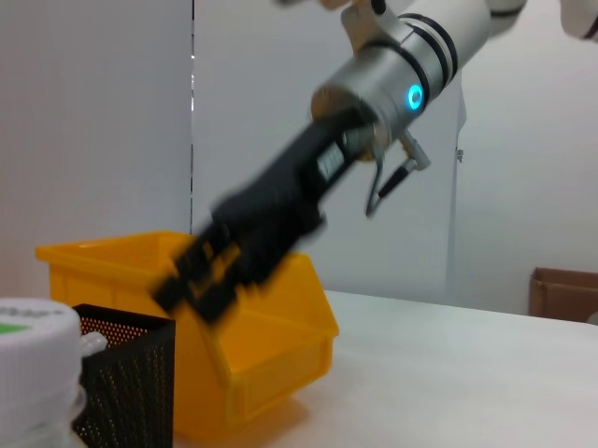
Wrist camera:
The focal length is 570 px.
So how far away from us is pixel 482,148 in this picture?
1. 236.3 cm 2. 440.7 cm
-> 1
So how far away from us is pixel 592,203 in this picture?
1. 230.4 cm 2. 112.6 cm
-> 1
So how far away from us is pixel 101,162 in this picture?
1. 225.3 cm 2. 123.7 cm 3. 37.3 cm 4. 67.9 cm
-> 4
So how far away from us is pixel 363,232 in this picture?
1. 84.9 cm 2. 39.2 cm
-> 1
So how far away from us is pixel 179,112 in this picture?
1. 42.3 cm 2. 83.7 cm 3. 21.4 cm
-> 2
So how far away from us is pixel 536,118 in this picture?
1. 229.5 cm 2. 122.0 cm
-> 1
